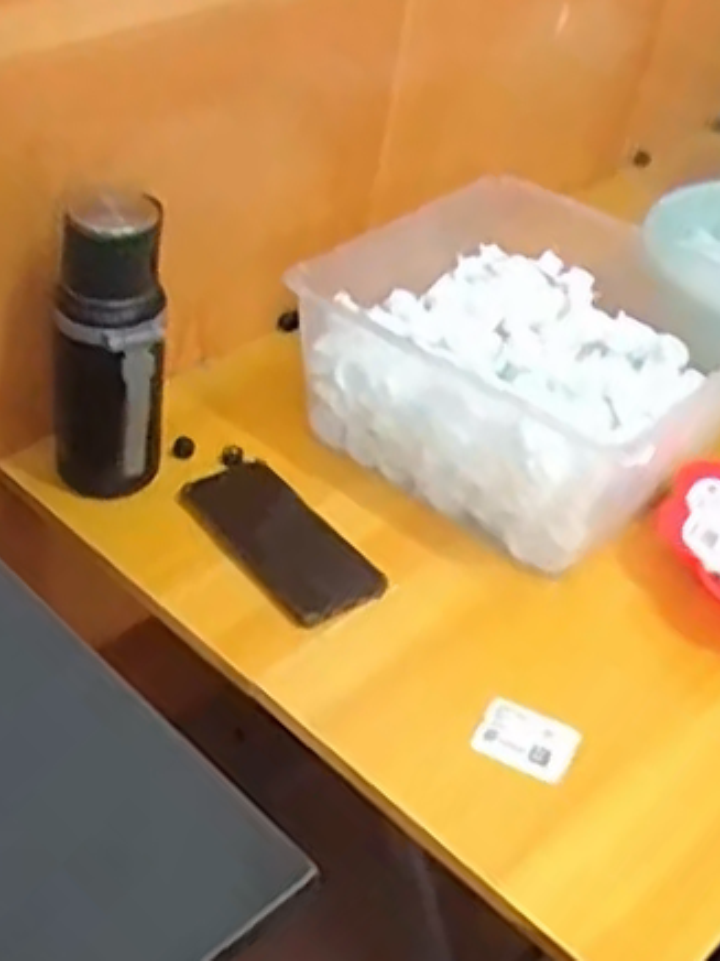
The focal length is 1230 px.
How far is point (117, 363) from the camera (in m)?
0.85
